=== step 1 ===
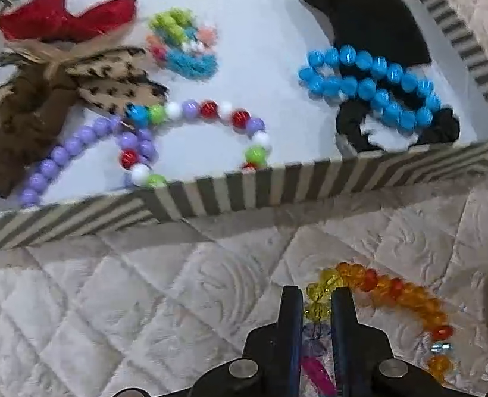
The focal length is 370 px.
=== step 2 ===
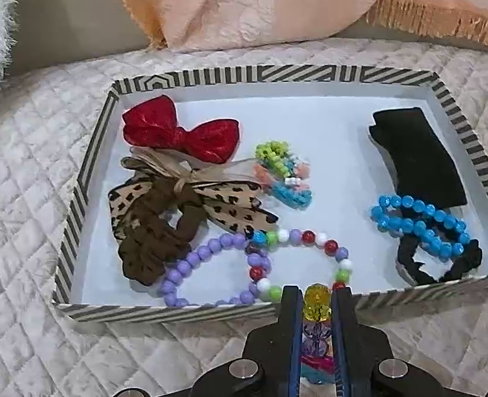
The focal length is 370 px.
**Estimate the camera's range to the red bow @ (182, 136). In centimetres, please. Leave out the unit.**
30.2

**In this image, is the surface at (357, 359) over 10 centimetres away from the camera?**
No.

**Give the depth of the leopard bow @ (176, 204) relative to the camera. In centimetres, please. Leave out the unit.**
27.1

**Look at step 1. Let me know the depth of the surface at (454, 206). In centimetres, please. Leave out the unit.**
16.2

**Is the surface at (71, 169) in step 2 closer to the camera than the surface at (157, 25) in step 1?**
No.

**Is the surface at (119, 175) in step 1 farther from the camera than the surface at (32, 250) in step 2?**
No.

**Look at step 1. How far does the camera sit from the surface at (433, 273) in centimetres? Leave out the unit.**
14.6

